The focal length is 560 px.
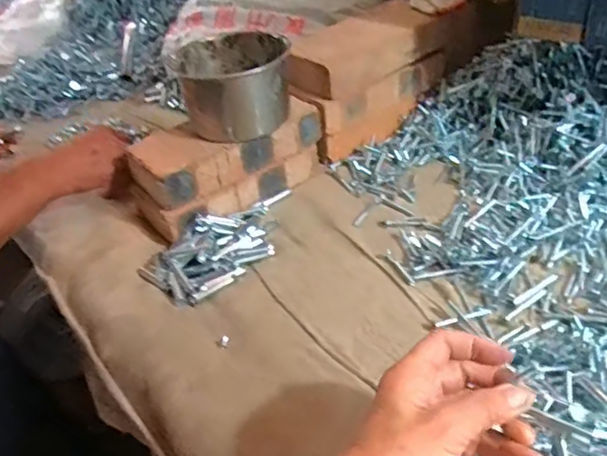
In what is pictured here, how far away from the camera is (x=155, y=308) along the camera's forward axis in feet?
1.959

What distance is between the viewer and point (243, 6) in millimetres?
1048

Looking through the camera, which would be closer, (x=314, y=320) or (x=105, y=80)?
(x=314, y=320)

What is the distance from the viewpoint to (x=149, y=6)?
137.0 cm

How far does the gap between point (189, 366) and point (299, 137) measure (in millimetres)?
348

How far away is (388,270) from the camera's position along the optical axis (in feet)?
1.969

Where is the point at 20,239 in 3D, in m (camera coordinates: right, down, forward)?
(-0.387, 0.015, 0.759)

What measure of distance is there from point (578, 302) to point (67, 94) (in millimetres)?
950

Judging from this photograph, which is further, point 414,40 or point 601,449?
point 414,40

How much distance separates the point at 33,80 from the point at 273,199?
607mm

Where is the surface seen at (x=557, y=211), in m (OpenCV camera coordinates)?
(0.290, -0.019, 0.633)

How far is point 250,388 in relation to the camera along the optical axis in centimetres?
49.6

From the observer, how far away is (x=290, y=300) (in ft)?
1.906

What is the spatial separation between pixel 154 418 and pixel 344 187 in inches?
15.31

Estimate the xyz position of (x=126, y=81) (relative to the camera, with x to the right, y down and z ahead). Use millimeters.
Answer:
(-348, -288, 1097)

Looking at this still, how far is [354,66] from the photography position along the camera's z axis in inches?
29.35

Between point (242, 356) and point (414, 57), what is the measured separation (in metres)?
0.508

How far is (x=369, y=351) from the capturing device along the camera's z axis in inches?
20.19

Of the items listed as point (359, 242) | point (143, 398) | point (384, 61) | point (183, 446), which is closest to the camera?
point (183, 446)

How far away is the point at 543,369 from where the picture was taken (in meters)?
0.449

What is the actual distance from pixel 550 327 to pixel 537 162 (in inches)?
10.99

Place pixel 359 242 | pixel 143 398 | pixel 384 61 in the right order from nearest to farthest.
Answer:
pixel 143 398 → pixel 359 242 → pixel 384 61

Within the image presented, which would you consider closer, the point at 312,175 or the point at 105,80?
the point at 312,175
